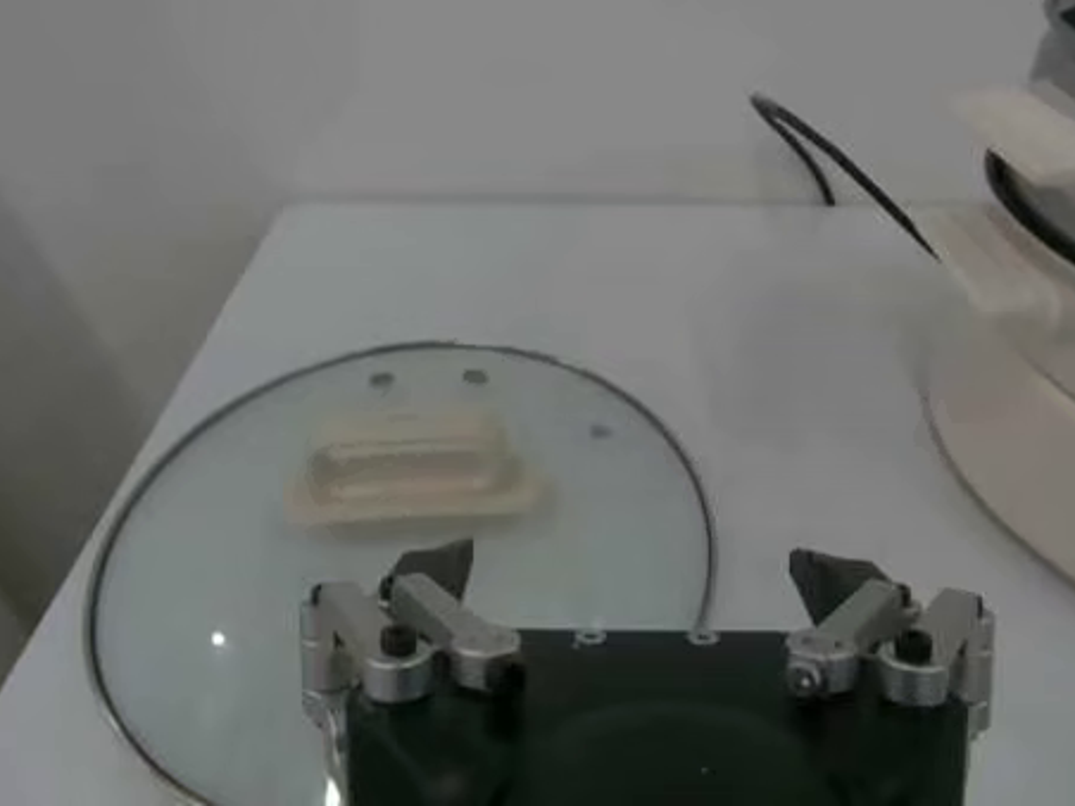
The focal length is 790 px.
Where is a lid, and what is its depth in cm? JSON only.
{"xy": [595, 557], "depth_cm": 36.5}
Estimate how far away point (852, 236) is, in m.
0.62
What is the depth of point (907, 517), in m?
0.40
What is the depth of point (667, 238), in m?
0.61
